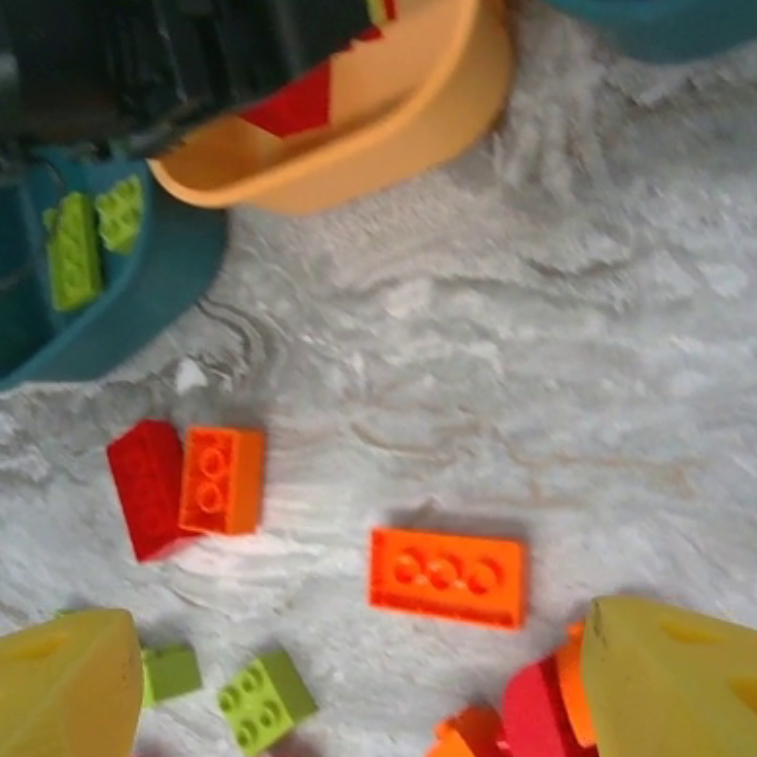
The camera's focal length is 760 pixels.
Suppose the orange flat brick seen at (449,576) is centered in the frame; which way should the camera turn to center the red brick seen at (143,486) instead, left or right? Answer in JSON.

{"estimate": "left"}

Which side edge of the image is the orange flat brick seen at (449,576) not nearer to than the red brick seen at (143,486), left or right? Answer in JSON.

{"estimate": "left"}

